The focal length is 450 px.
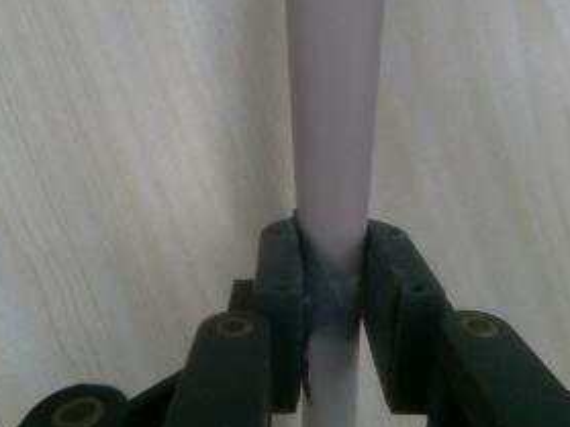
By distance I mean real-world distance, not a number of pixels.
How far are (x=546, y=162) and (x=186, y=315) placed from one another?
132 millimetres

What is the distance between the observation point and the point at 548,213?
154 millimetres

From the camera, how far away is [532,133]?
154 millimetres

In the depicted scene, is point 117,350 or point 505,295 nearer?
point 117,350

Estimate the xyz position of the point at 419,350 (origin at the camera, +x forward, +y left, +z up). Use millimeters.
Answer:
(75, -23, -23)

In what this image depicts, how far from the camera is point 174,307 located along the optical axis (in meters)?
0.131

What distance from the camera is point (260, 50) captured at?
0.454ft

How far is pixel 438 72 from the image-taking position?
0.149 meters

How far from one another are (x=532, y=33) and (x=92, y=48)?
0.146 m

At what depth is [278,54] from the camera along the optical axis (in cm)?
13.9

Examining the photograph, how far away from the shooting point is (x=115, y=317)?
12.8 cm

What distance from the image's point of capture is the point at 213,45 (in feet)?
0.446

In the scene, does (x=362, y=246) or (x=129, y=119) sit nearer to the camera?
(x=362, y=246)

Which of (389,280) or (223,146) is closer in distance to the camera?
(389,280)

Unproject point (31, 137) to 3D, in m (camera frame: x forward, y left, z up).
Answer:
(0.126, 0.071, 0.021)

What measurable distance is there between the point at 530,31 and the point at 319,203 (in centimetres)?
12.2

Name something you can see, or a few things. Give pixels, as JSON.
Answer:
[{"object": "pale handle", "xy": [334, 101]}]

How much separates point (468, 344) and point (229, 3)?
11.9cm
